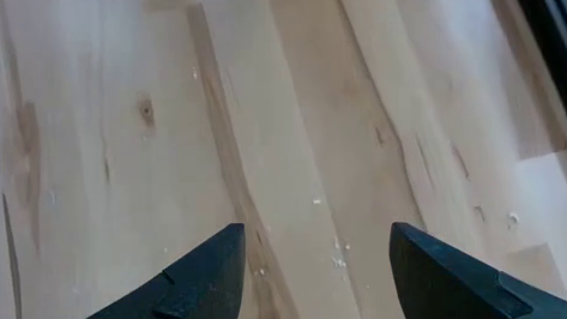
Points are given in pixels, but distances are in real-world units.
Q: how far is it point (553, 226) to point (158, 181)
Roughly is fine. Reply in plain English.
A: As the crow flies, point (553, 226) to point (158, 181) is 0.25 meters.
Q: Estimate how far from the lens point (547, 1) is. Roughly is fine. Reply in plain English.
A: The distance between the lens and point (547, 1) is 0.28 meters.
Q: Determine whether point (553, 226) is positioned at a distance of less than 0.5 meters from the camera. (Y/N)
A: Y
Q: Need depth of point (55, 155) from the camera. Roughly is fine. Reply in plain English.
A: The camera is separated from point (55, 155) by 0.22 meters.
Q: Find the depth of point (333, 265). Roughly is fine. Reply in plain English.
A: Point (333, 265) appears at a camera distance of 0.22 meters.
